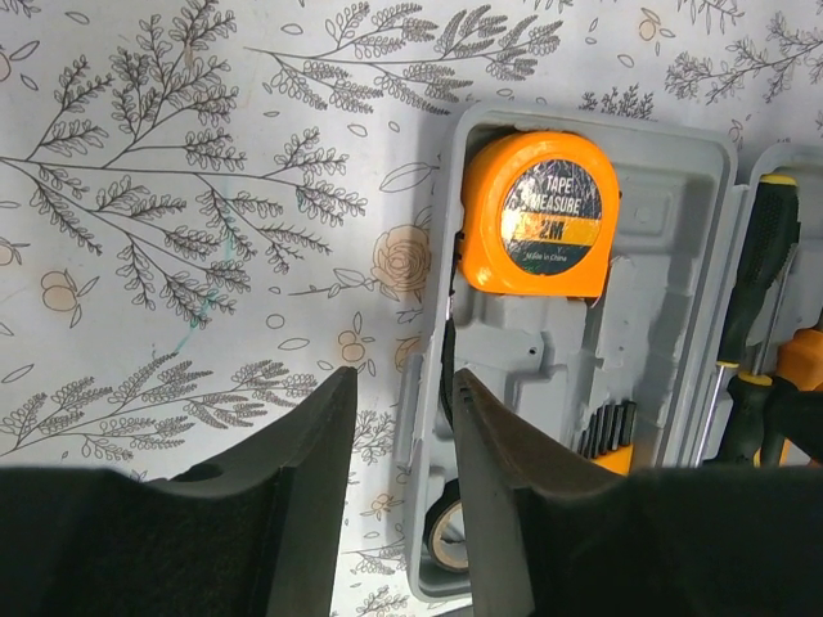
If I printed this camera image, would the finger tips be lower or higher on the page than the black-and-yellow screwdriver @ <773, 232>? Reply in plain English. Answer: In the camera image, the finger tips appear lower than the black-and-yellow screwdriver @ <773, 232>.
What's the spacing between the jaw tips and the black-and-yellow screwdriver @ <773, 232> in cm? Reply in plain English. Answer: Close to 17.2cm.
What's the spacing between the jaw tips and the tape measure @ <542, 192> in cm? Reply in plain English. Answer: Close to 8.0cm.
